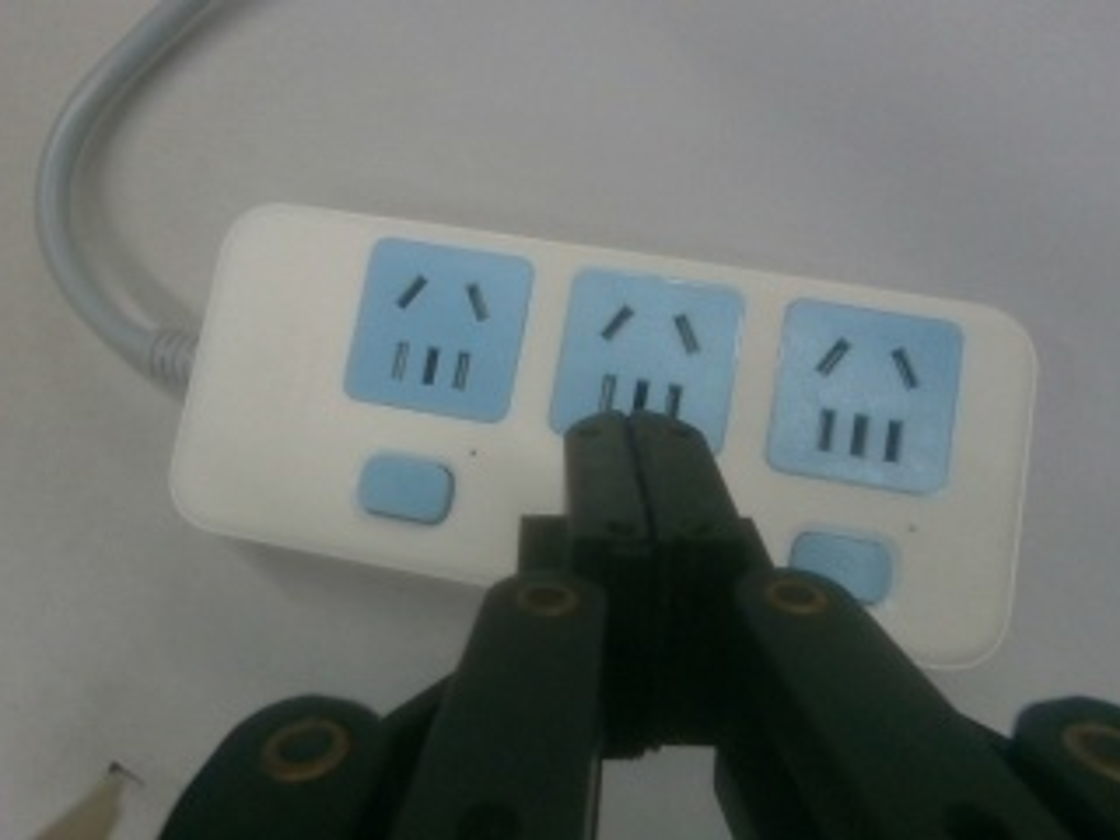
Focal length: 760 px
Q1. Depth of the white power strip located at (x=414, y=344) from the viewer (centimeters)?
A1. 15.2 centimeters.

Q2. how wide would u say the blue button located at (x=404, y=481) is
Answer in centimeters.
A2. 1.2 centimeters.

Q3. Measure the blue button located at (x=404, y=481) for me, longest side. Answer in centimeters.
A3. 1.8 centimeters.

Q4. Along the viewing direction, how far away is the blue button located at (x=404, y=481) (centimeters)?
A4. 14.7 centimeters.

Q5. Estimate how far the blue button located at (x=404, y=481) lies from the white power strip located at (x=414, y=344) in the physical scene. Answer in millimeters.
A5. 27 millimeters.

